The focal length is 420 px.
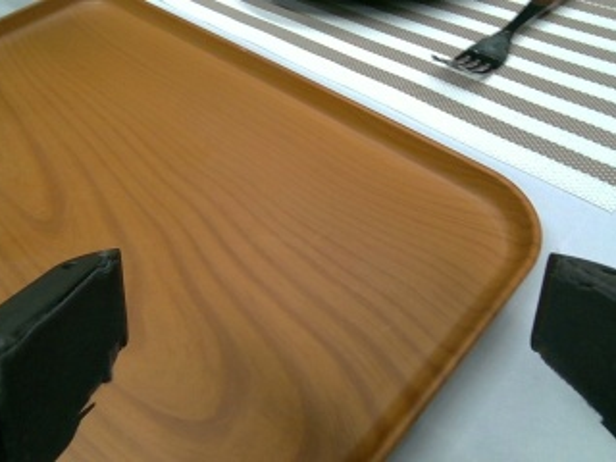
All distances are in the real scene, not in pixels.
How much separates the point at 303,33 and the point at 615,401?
10.49 inches

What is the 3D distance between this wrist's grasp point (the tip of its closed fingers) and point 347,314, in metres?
0.050

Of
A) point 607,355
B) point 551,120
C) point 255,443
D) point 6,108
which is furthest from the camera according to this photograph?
point 6,108

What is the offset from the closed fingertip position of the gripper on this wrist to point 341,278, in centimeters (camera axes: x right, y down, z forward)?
(1.0, 1.2, 5.1)

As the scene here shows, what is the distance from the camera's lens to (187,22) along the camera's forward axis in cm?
27.5

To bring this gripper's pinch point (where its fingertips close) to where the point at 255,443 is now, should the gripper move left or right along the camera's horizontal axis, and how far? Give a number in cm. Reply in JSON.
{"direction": "left", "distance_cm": 2.0}

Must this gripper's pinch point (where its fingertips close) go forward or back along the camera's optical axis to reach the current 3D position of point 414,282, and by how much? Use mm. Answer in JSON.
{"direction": "forward", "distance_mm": 48}

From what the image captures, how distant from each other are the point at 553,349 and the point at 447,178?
0.112 m

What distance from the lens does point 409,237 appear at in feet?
0.567

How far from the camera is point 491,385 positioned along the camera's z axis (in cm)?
14.0

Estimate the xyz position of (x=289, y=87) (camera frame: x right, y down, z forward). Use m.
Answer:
(-0.010, -0.079, 0.231)

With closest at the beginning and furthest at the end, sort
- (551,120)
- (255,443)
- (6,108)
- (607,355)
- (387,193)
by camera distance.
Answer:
1. (607,355)
2. (255,443)
3. (387,193)
4. (551,120)
5. (6,108)

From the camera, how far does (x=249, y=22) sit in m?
0.293

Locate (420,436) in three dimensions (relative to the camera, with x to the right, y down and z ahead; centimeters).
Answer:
(3.5, 6.4, 13.1)

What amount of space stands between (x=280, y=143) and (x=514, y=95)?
12.9 cm

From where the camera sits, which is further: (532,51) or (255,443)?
(532,51)

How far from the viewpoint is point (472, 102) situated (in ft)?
0.744

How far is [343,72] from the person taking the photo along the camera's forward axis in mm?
250

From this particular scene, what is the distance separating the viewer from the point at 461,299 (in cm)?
15.5

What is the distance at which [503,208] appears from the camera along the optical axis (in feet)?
0.575

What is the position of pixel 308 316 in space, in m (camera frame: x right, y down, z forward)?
(0.000, 0.032, 0.155)

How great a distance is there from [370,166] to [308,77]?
0.085 meters

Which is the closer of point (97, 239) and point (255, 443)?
point (255, 443)

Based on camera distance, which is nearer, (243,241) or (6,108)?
(243,241)

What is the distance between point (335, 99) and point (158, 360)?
0.489 feet

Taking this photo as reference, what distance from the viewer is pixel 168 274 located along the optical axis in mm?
170
